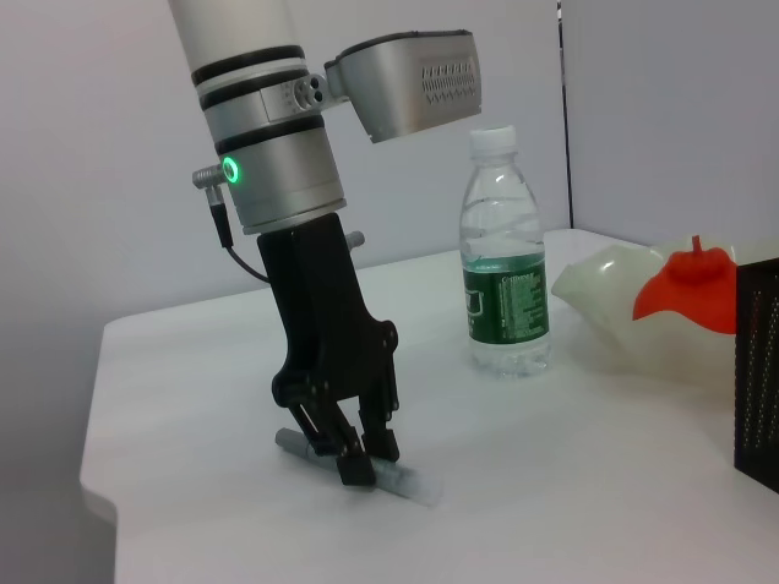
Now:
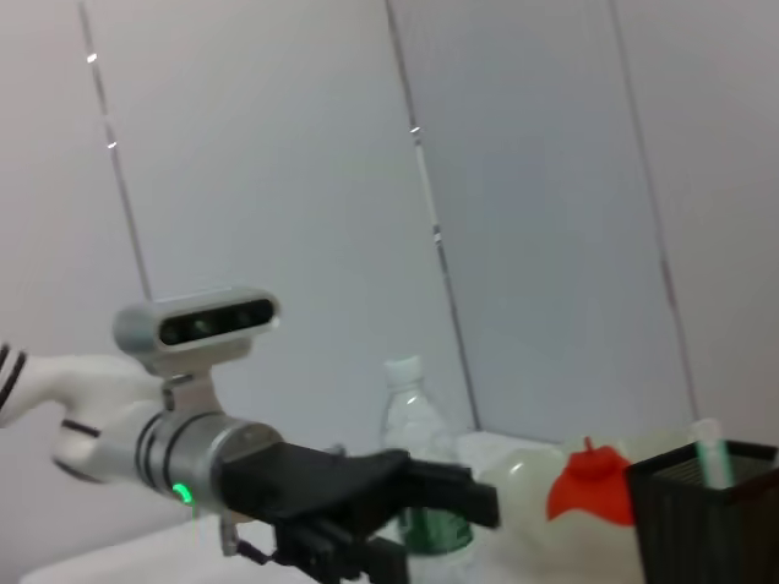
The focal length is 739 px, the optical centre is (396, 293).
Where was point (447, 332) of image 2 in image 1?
[552, 117]
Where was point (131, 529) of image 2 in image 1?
[213, 287]
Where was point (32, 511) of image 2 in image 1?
[118, 259]
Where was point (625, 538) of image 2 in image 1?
[721, 346]
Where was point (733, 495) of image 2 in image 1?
out of view
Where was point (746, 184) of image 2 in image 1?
out of view
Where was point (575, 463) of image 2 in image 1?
[676, 263]
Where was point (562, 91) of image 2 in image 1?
out of view
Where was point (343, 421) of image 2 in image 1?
[428, 204]
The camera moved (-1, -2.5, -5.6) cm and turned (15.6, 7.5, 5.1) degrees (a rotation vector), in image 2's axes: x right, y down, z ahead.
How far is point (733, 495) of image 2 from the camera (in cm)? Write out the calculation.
Match in image 1: out of view, so can't triangulate
Depth ~ 36.4 cm
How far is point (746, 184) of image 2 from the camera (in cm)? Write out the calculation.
Match in image 1: out of view, so can't triangulate
Depth ~ 60.5 cm
